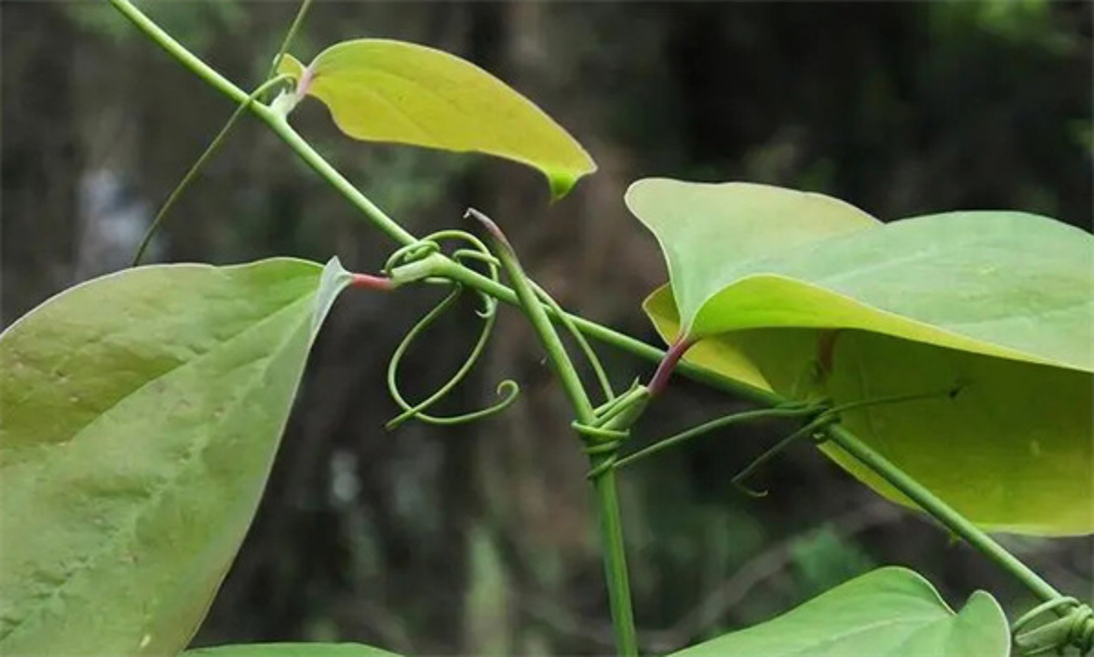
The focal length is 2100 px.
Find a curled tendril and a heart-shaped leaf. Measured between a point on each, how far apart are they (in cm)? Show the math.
Curled tendril: pixel (823, 422), depth ≈ 36.4 cm
Heart-shaped leaf: pixel (883, 276), depth ≈ 34.0 cm
Offset in the image plane ≈ 2.6 cm
Depth offset = 36.4 − 34.0 = 2.4 cm
Distance = √(offset in the image plane² + depth offset²) = √(2.6² + 2.4²) = 3.5 cm
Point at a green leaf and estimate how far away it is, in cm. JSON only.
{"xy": [436, 104], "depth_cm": 36.8}
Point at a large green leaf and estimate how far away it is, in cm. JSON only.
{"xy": [941, 433], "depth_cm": 38.1}
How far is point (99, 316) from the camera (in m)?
0.306
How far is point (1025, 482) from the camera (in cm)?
37.9
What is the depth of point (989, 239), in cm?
35.4
